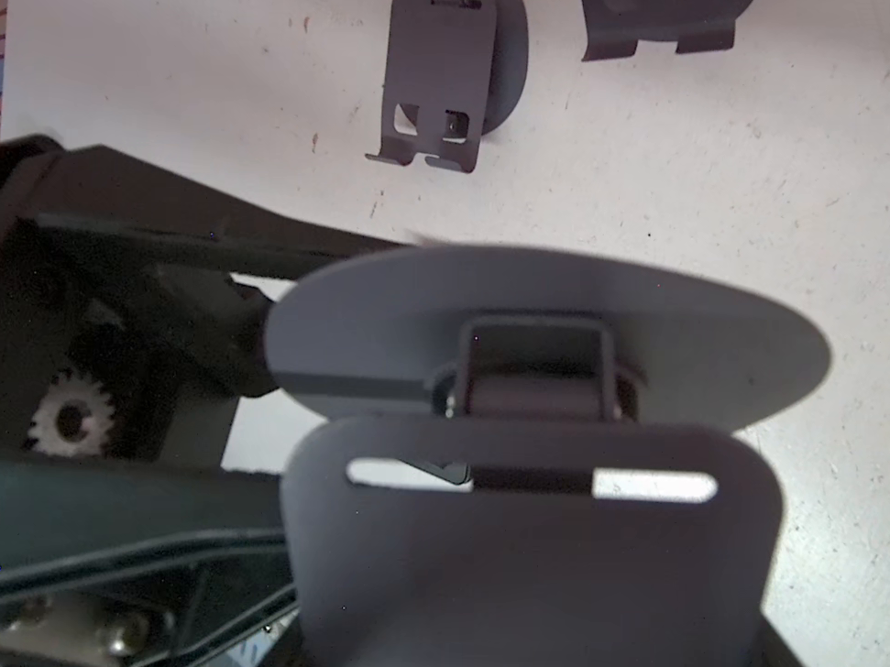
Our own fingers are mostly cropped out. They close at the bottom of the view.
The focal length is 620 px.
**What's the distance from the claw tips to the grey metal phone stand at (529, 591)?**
About 1.0 in.

